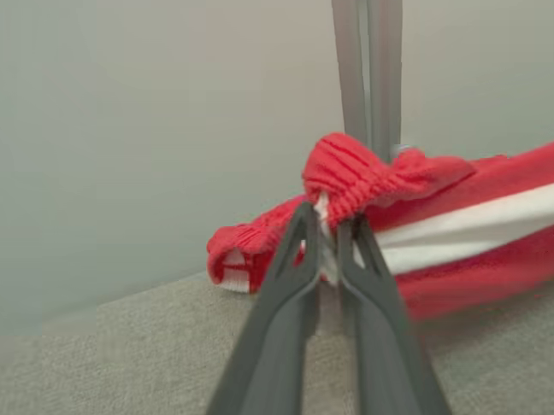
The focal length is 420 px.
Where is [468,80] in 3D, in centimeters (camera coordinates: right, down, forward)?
(24.6, -16.4, 51.3)

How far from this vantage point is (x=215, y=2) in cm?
41.4

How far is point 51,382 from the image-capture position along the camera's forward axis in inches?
8.31

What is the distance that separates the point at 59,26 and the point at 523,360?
451mm

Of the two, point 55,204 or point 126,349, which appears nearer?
point 126,349

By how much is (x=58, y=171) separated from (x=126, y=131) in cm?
8.8

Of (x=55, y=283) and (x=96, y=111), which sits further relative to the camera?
(x=55, y=283)

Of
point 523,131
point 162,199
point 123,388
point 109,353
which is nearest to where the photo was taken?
point 123,388

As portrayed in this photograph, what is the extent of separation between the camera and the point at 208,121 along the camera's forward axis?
19.01 inches

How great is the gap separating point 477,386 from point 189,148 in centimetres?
40.6

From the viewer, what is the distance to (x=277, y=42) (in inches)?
17.61

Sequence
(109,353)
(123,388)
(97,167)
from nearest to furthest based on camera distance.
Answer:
1. (123,388)
2. (109,353)
3. (97,167)

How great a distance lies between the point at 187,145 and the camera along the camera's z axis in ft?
1.625

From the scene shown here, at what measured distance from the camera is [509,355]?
170 millimetres

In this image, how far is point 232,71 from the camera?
45.6 cm

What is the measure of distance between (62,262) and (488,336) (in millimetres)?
511

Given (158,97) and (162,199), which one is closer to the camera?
(158,97)

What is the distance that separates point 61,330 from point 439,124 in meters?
0.486

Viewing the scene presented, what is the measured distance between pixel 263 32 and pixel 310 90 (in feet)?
0.286

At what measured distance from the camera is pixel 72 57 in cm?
41.7

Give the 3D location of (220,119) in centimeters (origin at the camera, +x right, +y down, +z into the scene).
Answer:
(-6.5, -10.2, 48.5)

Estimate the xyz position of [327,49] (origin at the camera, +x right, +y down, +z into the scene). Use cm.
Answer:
(5.7, -17.9, 46.3)

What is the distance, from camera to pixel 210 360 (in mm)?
202
